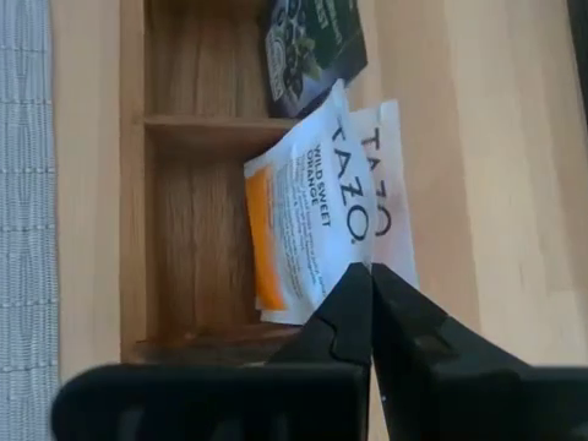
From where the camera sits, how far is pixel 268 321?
16.5cm

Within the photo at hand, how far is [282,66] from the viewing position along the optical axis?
0.176m

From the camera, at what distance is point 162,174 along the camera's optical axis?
0.178m

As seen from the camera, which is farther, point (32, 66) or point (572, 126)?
point (572, 126)

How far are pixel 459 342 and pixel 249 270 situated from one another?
124 mm

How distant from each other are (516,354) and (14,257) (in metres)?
0.240

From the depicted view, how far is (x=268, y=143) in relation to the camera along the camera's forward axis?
16.8cm

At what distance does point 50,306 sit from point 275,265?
0.089 metres

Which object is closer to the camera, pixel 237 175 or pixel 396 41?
pixel 237 175

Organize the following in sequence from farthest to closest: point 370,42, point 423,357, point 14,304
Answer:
1. point 370,42
2. point 14,304
3. point 423,357

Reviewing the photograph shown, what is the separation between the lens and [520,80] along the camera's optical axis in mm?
243

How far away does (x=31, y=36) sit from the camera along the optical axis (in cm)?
17.9

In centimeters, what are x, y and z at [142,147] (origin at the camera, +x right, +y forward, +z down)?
(-5.2, 14.1, -2.5)

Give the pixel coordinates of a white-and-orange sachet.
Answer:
[328,201]

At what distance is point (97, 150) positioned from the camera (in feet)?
0.580

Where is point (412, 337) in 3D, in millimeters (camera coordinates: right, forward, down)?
(20, 65, 19)

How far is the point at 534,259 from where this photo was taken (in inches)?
8.65

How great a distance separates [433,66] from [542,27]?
98mm
